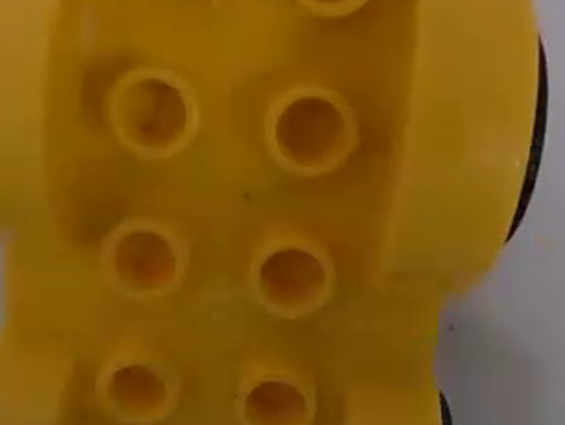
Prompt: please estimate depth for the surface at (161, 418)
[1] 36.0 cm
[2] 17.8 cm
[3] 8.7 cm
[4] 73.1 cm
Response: [3] 8.7 cm

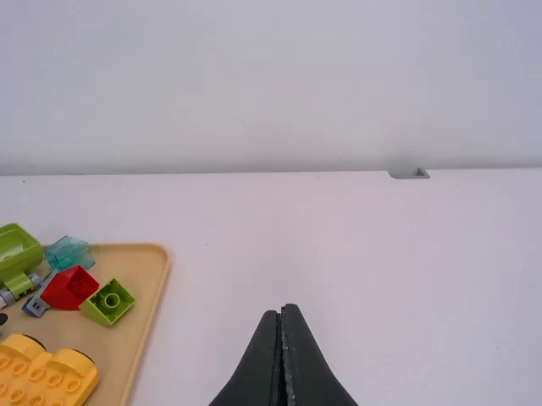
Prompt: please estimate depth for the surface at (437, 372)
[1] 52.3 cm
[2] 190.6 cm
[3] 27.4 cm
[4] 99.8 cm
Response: [3] 27.4 cm

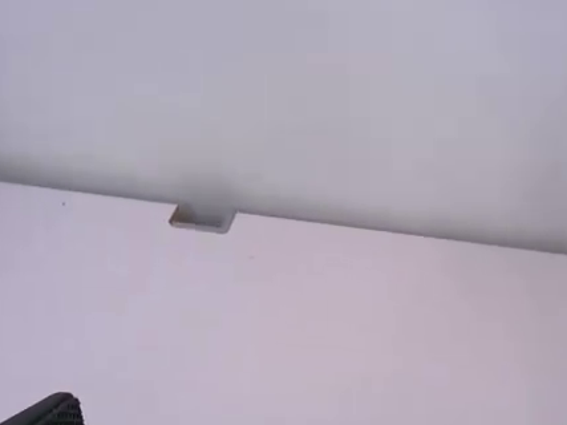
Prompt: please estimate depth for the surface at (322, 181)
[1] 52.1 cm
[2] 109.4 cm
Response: [1] 52.1 cm

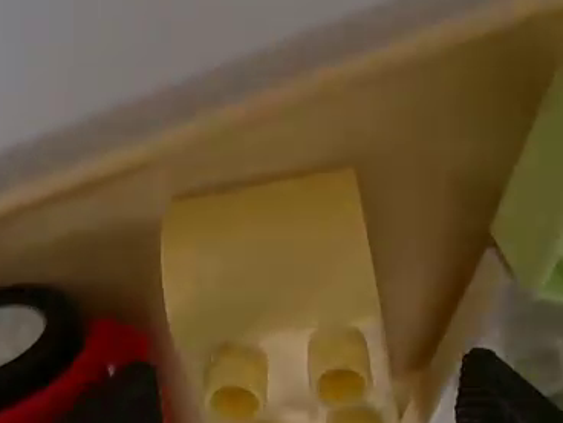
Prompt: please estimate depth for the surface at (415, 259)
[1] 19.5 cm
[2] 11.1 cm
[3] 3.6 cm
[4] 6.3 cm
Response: [2] 11.1 cm

